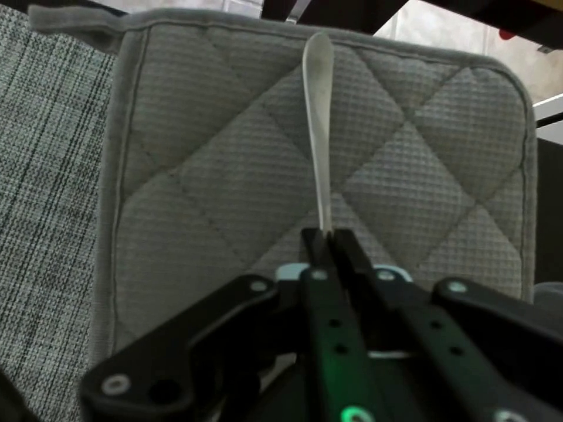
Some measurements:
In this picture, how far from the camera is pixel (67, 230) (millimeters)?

Maybe 263 mm.

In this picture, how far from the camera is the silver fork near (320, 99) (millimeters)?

Maybe 186 mm.

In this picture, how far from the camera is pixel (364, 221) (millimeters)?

Maybe 197 mm.

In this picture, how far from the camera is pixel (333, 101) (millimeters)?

Maybe 193 mm.

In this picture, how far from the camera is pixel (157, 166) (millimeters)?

Maybe 175 mm.

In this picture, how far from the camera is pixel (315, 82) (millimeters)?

Maybe 186 mm.

